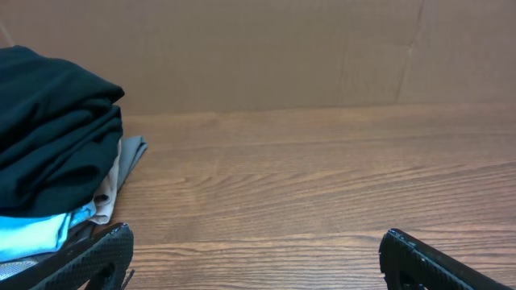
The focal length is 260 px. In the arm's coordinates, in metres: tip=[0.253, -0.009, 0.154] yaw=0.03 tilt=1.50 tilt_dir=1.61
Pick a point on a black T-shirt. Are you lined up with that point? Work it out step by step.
Black T-shirt: pixel (48, 138)
Spot straight below the gripper: below the image
Offset right in the image: about -0.230 m
Offset up in the image: about 0.180 m
Image right, in the arm's axes = (cos(yaw), sin(yaw)) = (cos(0.03), sin(0.03)) = (1.000, 0.030)
Image up, in the arm's axes = (-sin(yaw), cos(yaw)) = (-0.030, 1.000)
Move = offset right * image right + offset up * image up = -0.230 * (1.000, 0.030) + 0.180 * (-0.030, 1.000) = (-0.235, 0.173) m
Goal = tip + move = (0.253, -0.009) + (-0.235, 0.173) = (0.018, 0.164) m
Length of the move = sqrt((-0.235)^2 + 0.173^2) = 0.292 m
Lined up (within 0.02 m)? 0.292 >= 0.02, so no
